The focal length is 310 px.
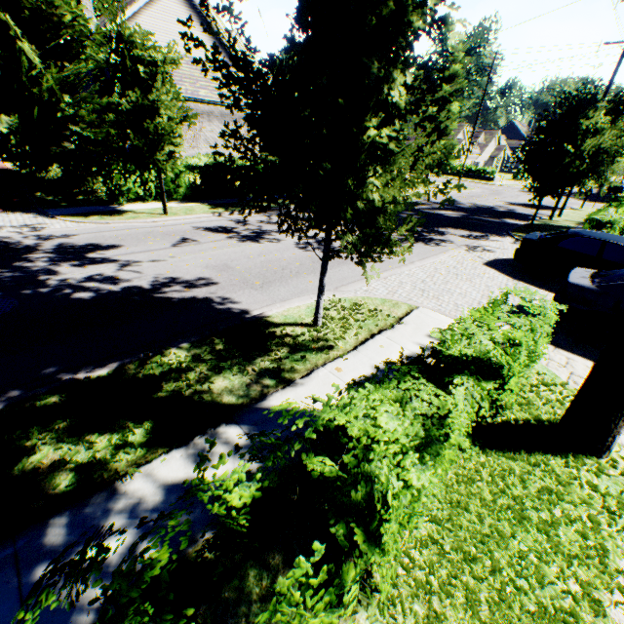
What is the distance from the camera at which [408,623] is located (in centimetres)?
264

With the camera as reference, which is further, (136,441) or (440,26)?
(136,441)

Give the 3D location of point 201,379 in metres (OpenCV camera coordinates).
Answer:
(-1.72, 1.05, 4.84)

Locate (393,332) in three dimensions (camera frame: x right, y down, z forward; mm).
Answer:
(1700, 438, 6516)

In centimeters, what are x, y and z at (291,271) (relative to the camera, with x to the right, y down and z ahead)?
(-62, -120, 923)

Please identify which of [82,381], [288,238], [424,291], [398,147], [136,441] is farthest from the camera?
[288,238]

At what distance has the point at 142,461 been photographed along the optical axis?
3.56 m

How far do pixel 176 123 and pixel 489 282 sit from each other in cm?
1257

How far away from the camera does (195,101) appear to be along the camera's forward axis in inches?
703

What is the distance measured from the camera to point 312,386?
492cm

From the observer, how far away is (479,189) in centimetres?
3497

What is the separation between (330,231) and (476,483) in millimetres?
4230

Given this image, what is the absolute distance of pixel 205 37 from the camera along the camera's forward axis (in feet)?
77.2

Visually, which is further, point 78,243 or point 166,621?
point 78,243

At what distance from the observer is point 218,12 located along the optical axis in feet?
11.2

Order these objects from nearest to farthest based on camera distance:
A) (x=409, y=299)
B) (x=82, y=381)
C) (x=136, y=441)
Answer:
(x=136, y=441)
(x=82, y=381)
(x=409, y=299)

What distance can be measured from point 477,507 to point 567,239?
32.4 feet

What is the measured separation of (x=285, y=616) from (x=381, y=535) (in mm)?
704

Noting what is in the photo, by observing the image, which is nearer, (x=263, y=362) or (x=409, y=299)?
(x=263, y=362)

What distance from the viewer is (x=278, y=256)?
10.3 m

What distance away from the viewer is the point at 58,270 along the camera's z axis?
8023 mm

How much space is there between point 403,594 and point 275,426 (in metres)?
2.15

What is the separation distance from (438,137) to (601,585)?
37070 mm
